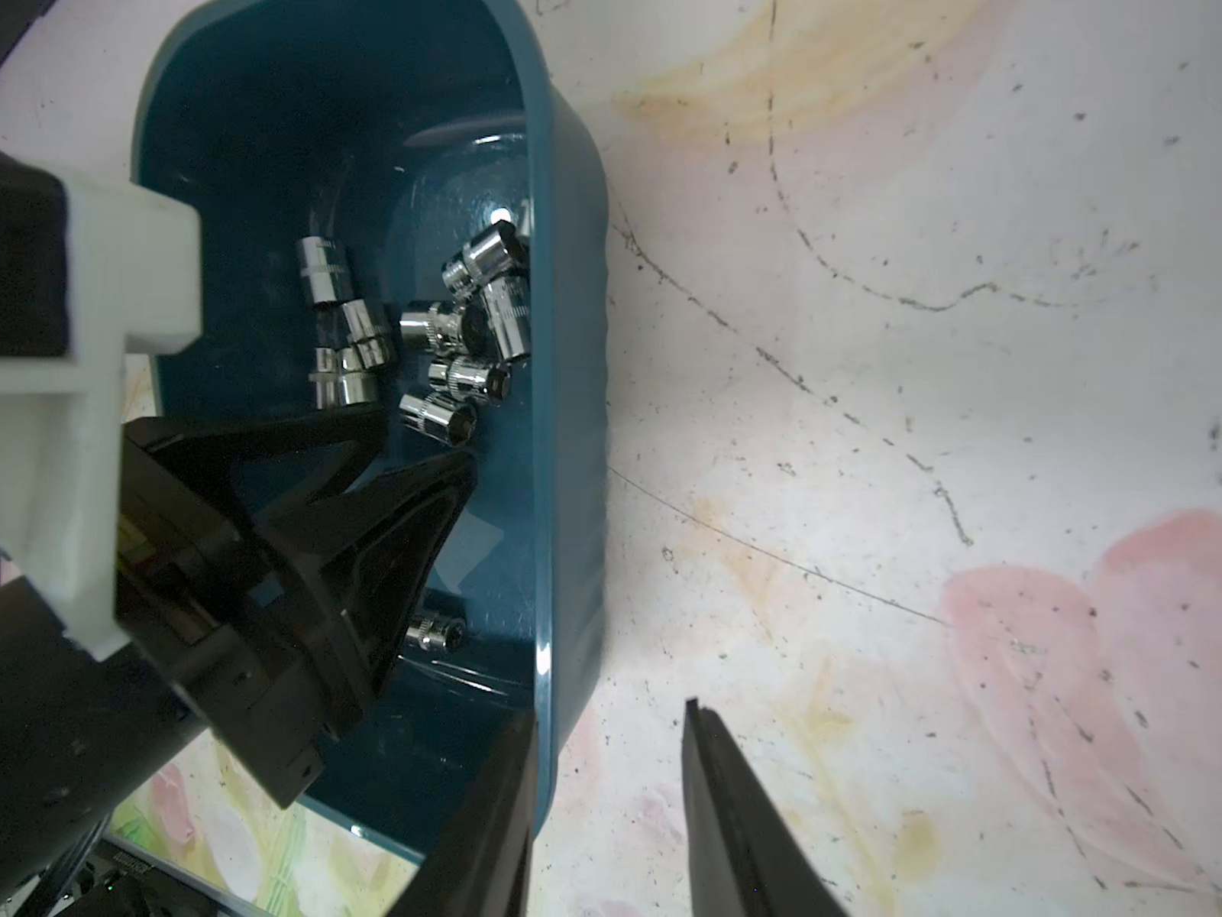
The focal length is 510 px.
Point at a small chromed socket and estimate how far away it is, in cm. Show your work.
Location: (435, 415)
Edges: (399, 405), (474, 429)
Apparent span = √((474 − 399)² + (429 − 405)²) = 79 px
True span ≈ 3.1 cm
Depth = focal length × true span / apparent span = 510 × 3.1 / 79 = 20.0 cm
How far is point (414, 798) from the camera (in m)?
0.185
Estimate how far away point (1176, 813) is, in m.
0.139
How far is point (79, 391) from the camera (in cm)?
9.6
